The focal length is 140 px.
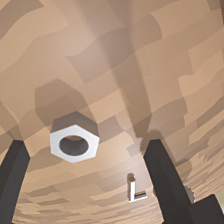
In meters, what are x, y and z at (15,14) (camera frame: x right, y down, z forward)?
(-0.044, -0.047, 0.042)

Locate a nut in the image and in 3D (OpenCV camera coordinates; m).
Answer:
(72, 147), at (-0.024, 0.022, 0.080)

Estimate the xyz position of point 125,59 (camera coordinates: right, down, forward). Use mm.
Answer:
(7, -26, 66)

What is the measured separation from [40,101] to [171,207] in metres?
0.088

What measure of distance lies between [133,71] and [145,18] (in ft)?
0.095

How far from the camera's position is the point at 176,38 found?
0.064 m

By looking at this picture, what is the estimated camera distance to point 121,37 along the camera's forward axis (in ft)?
0.195

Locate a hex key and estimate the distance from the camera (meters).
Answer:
(131, 191), 0.129 meters

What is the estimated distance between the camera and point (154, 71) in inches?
2.83

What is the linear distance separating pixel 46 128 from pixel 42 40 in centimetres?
5.2

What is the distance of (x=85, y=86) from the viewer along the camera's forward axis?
6.9cm

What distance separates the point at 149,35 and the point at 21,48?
0.065 metres

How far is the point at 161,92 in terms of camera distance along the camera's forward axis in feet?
0.261

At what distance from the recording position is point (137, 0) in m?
0.051

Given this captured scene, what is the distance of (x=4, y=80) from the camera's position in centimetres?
5.7

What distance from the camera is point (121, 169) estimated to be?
0.112 metres
